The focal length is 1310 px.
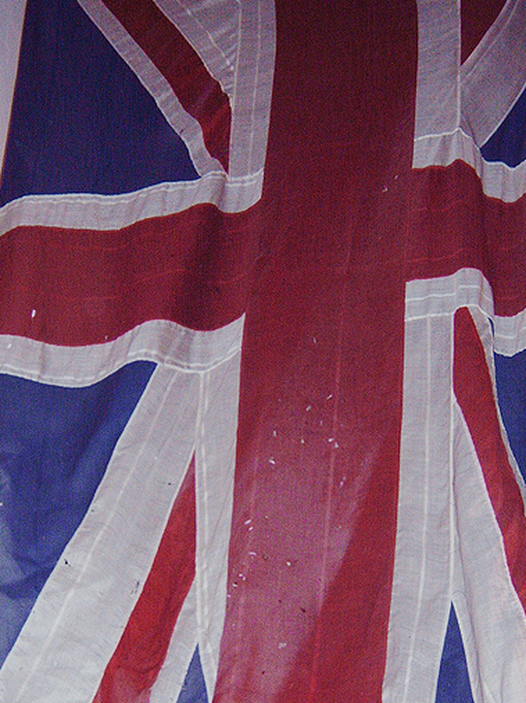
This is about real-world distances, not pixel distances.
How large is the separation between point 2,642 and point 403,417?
65cm

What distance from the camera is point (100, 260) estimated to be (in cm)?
217

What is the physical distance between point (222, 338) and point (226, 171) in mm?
349

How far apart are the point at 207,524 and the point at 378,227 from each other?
0.57 meters

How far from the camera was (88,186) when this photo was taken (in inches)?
88.8

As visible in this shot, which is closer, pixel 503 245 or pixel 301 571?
pixel 301 571

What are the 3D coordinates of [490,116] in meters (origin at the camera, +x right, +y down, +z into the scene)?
(0.39, -0.41, 2.29)

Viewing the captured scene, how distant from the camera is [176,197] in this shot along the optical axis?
222 centimetres

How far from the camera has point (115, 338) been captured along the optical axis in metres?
2.08

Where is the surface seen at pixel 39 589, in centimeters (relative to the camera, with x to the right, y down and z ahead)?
(-31, 33, 182)

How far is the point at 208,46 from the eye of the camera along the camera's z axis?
2429mm

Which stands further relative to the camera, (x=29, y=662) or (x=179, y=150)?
(x=179, y=150)

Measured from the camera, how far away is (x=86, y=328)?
2.10 meters

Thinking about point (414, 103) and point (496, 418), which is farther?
point (414, 103)

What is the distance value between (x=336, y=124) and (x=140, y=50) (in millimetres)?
431

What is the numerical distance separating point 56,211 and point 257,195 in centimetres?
34

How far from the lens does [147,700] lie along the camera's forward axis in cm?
176

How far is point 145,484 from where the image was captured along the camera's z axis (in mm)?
1908

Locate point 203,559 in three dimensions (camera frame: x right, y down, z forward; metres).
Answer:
(-0.08, 0.30, 1.85)

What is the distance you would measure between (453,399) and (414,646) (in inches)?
14.8

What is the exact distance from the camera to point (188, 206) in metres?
2.20
